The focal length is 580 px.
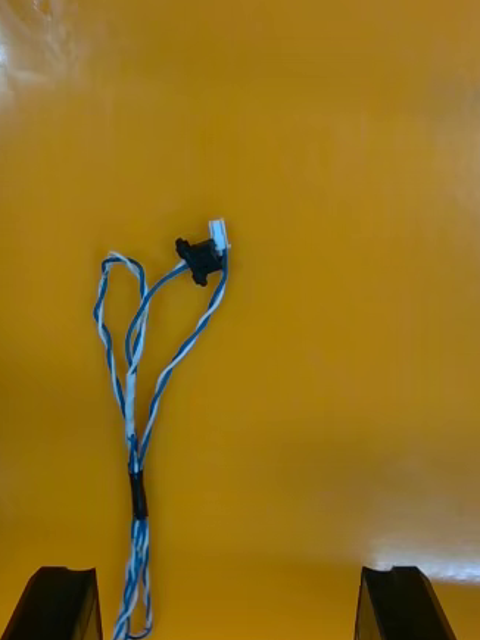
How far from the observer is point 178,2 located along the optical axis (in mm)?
149

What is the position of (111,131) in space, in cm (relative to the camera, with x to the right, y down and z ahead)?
(-3.5, -5.2, 15.8)

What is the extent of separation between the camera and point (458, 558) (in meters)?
0.202

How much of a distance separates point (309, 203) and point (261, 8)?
2.09 inches

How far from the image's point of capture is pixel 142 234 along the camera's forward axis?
0.546 ft

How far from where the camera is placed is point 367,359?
0.179 metres

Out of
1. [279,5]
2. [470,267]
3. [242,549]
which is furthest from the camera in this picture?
[242,549]

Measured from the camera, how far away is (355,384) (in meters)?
0.181

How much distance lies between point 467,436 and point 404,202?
0.079 meters

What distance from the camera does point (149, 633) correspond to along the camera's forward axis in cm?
20.8

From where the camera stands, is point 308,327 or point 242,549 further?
point 242,549

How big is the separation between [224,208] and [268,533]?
10.9 centimetres

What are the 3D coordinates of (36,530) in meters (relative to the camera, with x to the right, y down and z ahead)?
(-0.068, 0.071, 0.195)

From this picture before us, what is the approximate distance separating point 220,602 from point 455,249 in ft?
0.468

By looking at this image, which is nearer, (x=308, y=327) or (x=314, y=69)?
(x=314, y=69)

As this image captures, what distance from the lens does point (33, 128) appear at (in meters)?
0.157

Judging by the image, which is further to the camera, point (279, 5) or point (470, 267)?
point (470, 267)

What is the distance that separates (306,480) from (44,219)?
0.115 metres

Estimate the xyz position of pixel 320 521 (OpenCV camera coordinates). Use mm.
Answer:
(27, 67, 196)

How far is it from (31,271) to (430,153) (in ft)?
0.390

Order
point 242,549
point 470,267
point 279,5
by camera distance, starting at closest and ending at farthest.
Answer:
point 279,5 → point 470,267 → point 242,549

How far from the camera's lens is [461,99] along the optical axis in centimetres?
15.7

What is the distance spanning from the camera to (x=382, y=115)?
0.158 m
